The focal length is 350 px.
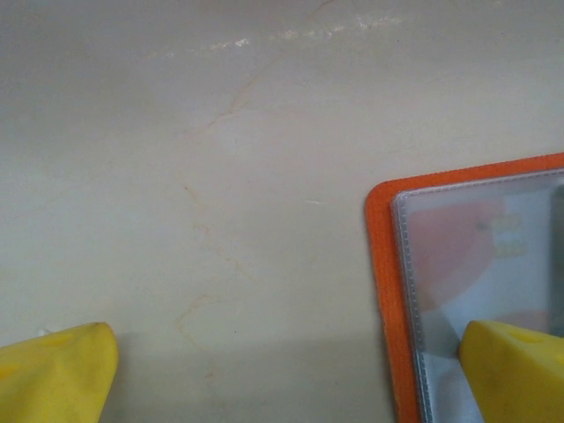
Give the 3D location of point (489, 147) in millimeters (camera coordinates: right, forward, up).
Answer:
(60, 99, 18)

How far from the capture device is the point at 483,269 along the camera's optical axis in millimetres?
98

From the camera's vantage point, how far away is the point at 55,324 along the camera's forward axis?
0.10 meters

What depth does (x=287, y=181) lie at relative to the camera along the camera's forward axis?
0.328ft

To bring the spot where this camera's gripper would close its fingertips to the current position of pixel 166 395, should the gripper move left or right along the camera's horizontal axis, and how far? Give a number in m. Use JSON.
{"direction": "left", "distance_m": 0.035}

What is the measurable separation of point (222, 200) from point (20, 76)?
0.07 metres

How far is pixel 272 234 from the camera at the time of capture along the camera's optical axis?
100 mm

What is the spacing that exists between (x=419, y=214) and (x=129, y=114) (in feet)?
0.29

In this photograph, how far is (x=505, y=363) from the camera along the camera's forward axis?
0.250 feet

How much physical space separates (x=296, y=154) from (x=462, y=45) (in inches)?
2.26

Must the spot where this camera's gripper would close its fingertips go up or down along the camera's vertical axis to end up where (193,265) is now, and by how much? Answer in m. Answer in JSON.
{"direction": "up", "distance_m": 0.019}

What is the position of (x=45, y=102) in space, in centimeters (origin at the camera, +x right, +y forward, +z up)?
(-7.0, 10.2, 3.2)

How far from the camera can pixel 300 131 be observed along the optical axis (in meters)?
0.10

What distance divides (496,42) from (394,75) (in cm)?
3.1

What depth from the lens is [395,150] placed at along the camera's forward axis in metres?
0.10

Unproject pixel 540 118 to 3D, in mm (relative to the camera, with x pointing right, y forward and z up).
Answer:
(74, 99, 27)

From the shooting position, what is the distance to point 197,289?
0.10 m

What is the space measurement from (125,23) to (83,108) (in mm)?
28

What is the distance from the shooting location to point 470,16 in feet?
0.33

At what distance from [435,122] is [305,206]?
0.147ft

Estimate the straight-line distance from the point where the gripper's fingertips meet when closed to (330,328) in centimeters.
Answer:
1.4

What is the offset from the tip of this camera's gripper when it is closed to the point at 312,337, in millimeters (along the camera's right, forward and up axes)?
(7, 6, -1)
